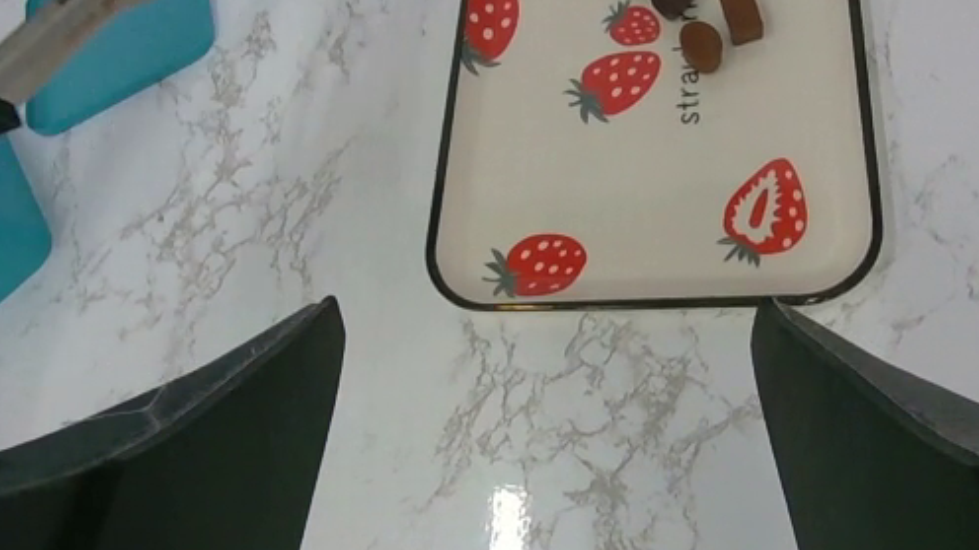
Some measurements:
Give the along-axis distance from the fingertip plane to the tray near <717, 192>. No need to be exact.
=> About 9 inches
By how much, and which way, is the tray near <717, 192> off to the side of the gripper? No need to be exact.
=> Right 4 inches
